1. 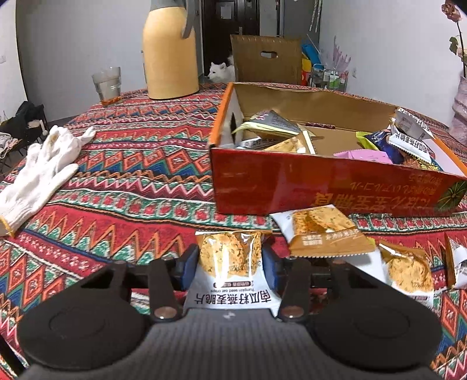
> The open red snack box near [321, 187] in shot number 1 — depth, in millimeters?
168
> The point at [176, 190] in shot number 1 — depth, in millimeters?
225
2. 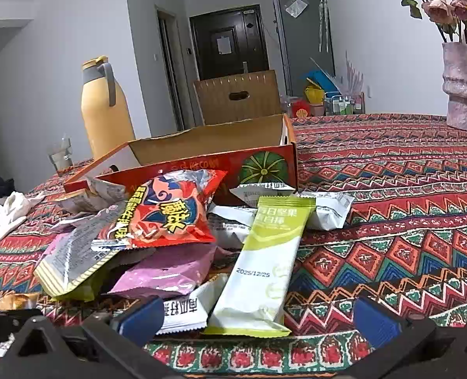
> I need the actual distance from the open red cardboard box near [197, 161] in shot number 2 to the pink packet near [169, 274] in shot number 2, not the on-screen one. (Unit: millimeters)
164
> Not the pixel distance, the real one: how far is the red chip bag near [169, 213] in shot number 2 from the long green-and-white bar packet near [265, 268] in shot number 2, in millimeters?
96
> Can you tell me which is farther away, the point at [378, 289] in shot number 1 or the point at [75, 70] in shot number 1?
point at [75, 70] in shot number 1
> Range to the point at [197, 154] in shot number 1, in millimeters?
280
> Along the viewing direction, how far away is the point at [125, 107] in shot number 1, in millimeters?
473
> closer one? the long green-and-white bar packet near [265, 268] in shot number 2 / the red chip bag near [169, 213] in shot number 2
long green-and-white bar packet
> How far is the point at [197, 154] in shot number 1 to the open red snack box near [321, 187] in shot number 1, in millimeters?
170
